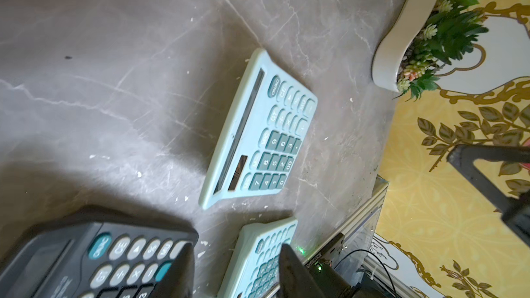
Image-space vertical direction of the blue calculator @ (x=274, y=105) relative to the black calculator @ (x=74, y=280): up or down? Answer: up
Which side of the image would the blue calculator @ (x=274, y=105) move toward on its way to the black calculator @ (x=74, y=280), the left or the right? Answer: left
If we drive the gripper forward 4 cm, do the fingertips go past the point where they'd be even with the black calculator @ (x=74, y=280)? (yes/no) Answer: yes
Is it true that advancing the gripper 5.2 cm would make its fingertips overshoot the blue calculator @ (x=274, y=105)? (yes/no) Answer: no
